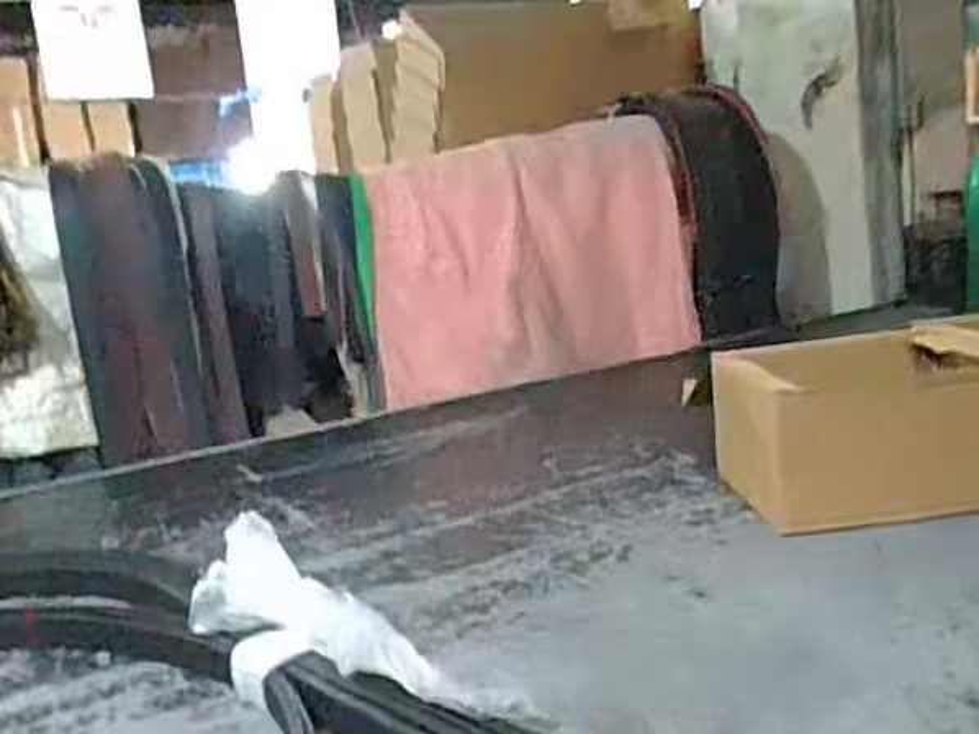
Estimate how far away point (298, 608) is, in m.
0.644
